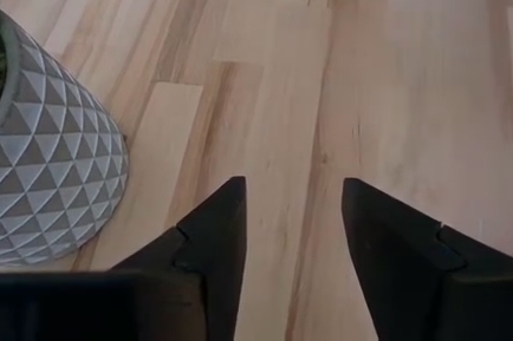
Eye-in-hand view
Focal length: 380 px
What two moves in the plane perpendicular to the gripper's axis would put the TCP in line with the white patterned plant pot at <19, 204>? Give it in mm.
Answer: The gripper should go 132 mm left and 45 mm down.
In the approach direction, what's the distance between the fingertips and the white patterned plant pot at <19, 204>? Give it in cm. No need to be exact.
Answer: 7 cm ahead.
